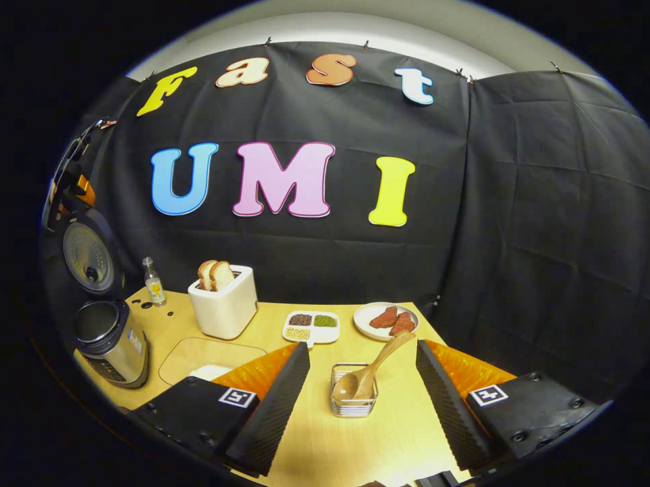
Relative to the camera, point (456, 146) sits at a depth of 78.9 centimetres.
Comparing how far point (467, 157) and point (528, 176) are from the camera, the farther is point (467, 157).
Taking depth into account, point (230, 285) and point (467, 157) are 113.4 centimetres apart.
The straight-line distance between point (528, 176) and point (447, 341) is 92.6 centimetres.
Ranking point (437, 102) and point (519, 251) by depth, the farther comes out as point (437, 102).
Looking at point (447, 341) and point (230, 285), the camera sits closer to point (230, 285).
